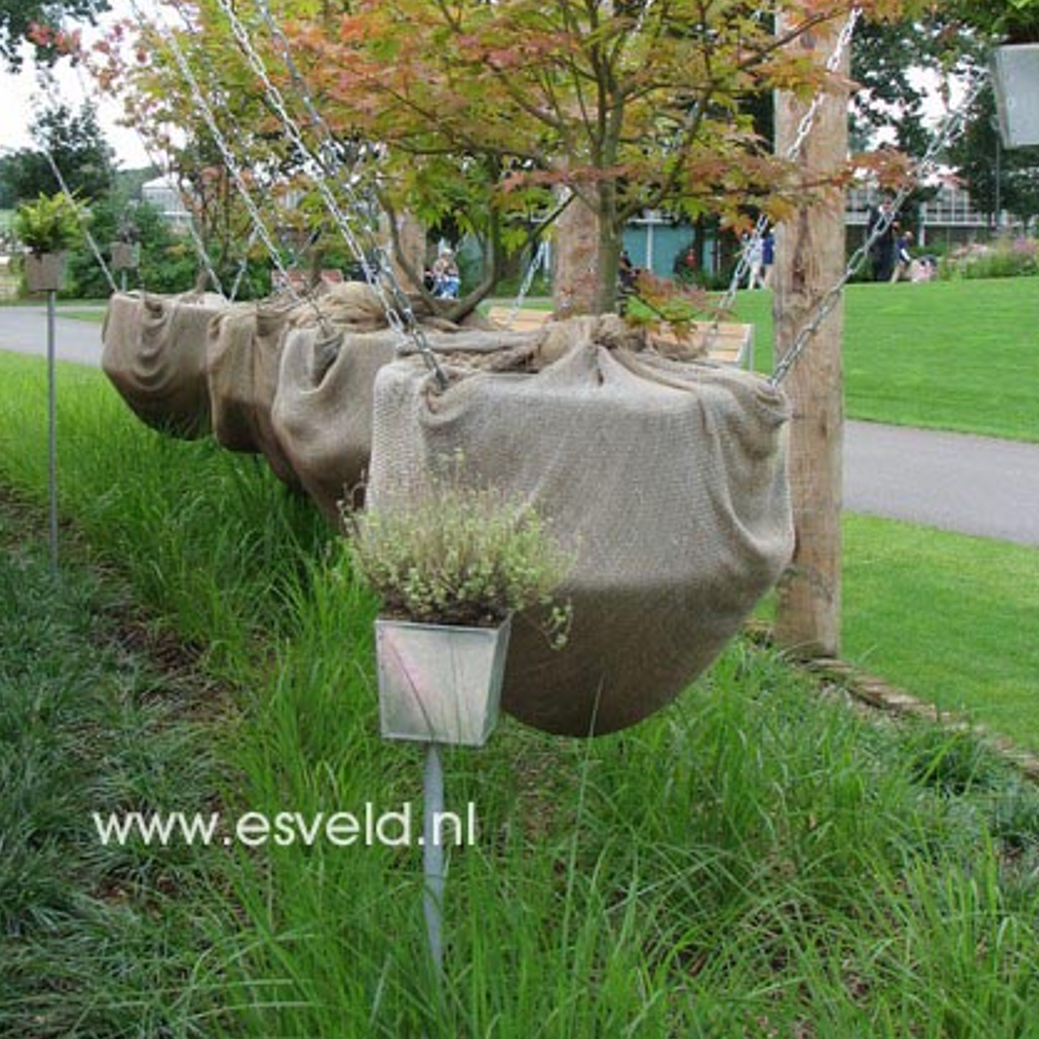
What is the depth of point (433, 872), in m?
2.11
